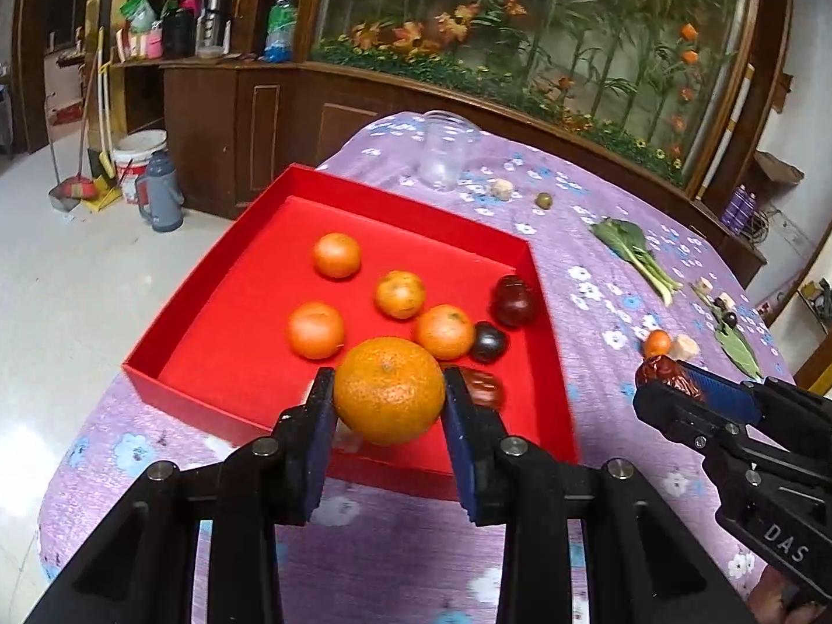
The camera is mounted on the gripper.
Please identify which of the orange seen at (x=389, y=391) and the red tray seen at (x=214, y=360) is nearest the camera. the orange
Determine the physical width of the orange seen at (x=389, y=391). 3.4 cm
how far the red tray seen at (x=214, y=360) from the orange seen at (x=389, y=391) 13.2 cm
